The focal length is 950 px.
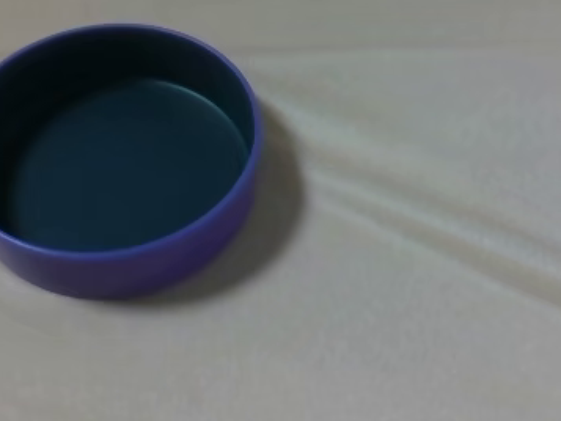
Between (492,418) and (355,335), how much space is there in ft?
0.216

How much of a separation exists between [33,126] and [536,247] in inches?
10.13

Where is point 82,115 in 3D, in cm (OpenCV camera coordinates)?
(-10.4, -5.0, 50.0)

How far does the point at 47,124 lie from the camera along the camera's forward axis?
495 millimetres

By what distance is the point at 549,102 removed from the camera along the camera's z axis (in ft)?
1.690

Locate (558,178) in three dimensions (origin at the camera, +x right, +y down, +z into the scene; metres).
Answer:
(0.139, -0.016, 0.484)

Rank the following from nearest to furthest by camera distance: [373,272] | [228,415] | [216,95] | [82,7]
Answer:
1. [228,415]
2. [373,272]
3. [216,95]
4. [82,7]

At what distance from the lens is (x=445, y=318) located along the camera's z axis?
433 mm

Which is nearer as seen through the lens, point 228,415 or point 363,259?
point 228,415

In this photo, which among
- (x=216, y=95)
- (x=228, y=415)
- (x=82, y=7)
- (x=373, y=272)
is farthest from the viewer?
(x=82, y=7)

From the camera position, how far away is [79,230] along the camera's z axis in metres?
0.456

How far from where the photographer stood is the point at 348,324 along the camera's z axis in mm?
430

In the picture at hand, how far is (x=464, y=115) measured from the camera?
50.8cm

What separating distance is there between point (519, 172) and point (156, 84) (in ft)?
0.641

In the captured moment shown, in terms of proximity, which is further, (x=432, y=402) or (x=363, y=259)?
(x=363, y=259)

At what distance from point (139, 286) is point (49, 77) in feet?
0.440

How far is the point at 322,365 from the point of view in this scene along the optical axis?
1.371ft

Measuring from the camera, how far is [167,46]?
49.4 cm

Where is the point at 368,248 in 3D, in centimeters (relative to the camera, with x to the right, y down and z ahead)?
(4.1, 1.8, 45.5)

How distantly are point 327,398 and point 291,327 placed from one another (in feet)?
0.119

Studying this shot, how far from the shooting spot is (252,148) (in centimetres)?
44.7

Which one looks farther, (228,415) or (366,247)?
(366,247)

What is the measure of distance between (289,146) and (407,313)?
0.110m
